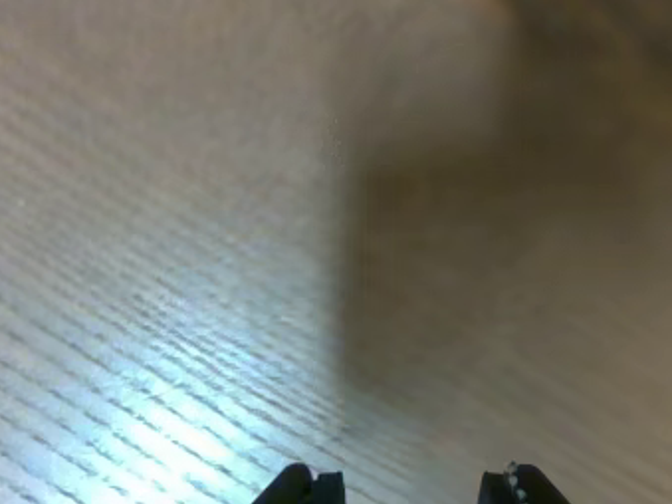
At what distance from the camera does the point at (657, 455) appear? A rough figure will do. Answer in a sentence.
Along the camera's viewing axis, the point at (657, 455) is 16 centimeters out.
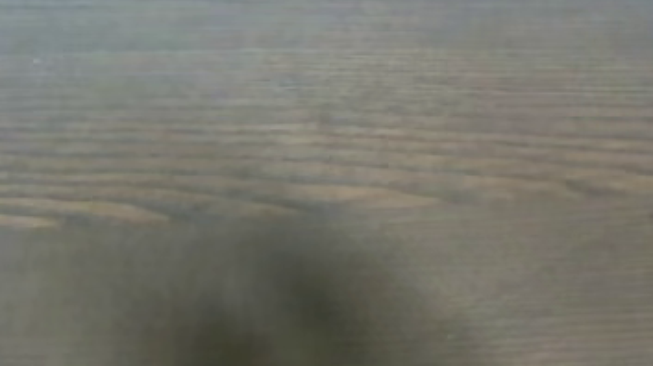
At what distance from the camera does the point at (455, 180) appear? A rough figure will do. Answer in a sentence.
Along the camera's viewing axis, the point at (455, 180) is 37 centimeters out.
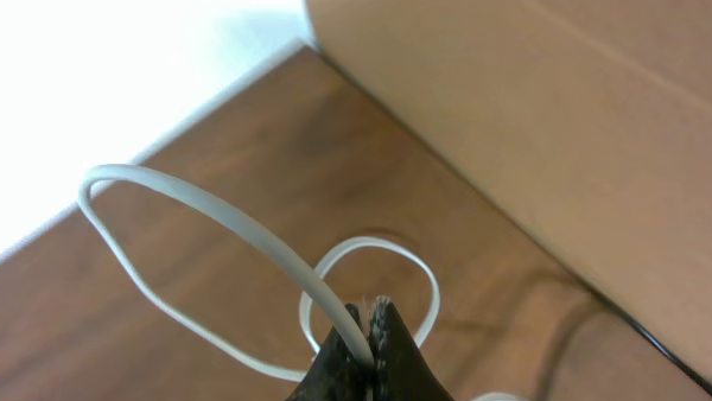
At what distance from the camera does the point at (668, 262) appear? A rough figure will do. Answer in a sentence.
Along the camera's viewing axis, the point at (668, 262) is 20 centimeters out.
